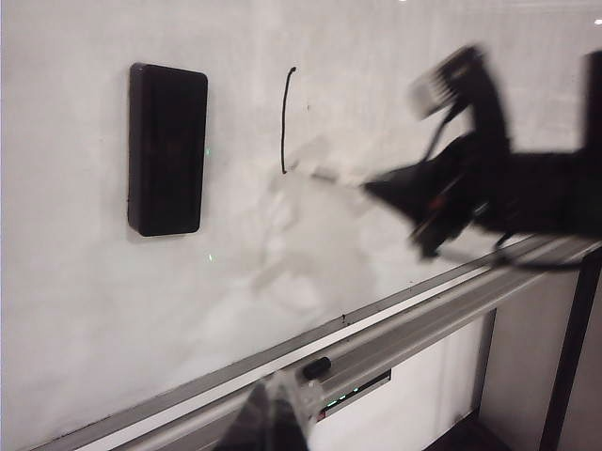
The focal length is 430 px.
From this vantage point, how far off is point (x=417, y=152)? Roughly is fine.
54 cm, roughly.

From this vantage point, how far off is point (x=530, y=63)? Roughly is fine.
64 cm, roughly.

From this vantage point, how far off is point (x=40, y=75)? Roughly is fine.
28 cm, roughly.

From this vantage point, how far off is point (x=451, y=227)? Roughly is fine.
27 cm, roughly.

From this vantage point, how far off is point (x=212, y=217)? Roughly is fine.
38 cm, roughly.

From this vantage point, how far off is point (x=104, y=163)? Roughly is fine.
32 cm, roughly.

